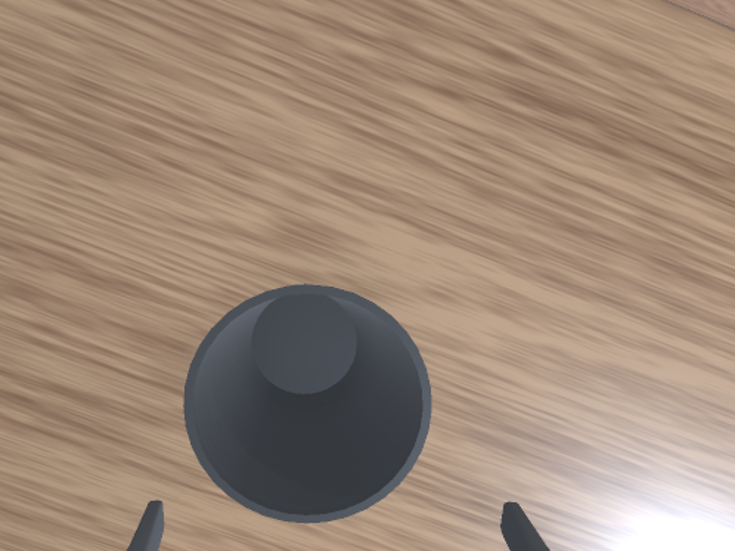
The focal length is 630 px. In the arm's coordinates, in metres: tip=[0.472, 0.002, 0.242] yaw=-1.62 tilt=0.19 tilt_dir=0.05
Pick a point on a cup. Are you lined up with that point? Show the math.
Cup: pixel (307, 404)
Going straight down, the gripper lands at: (312, 334)
Offset right in the picture ≈ -0.002 m
Offset up in the picture ≈ -0.031 m
Picture right, in the arm's axes = (cos(yaw), sin(yaw)) = (cos(-1.62), sin(-1.62)) = (-0.049, -0.999)
Picture up, in the arm's axes = (-sin(yaw), cos(yaw)) = (0.999, -0.049)
Move = offset right * picture right + offset up * picture up = -0.002 * (-0.049, -0.999) + (-0.031) * (0.999, -0.049) = (-0.031, 0.004) m
New position = tip + move = (0.472, 0.002) + (-0.031, 0.004) = (0.441, 0.006) m
Length of the move = sqrt((-0.031)^2 + 0.004^2) = 0.031 m
Lined up (within 0.02 m)? 0.031 >= 0.02, so no
